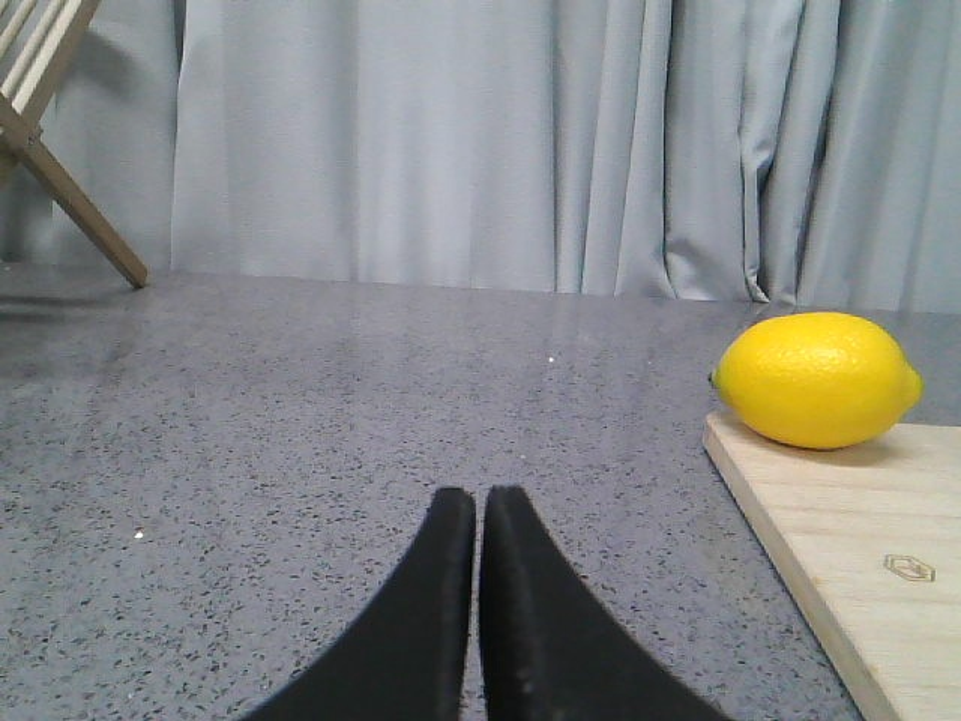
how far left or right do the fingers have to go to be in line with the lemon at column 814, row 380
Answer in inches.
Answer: 6.1 right
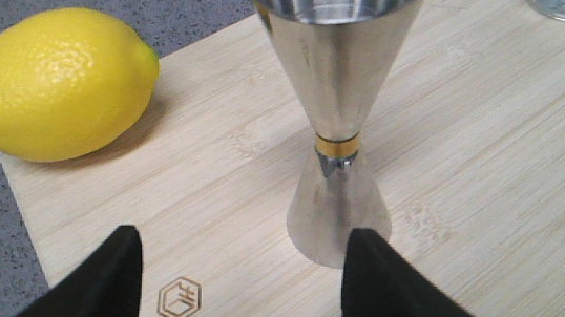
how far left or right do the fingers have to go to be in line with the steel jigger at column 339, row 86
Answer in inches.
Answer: 1.0 right
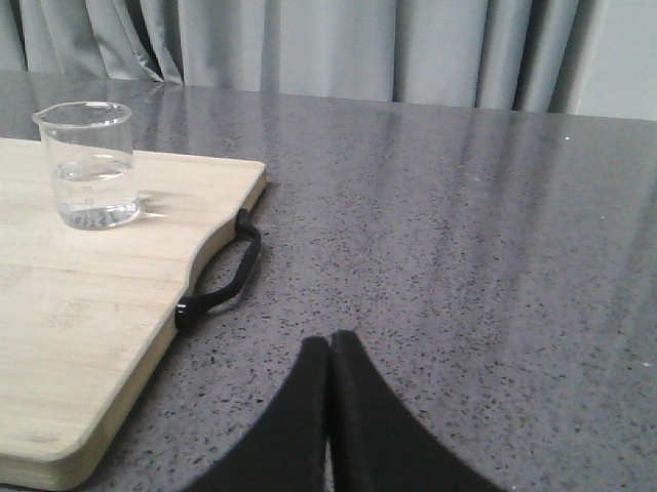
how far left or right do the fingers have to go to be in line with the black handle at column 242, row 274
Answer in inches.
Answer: 1.8 left
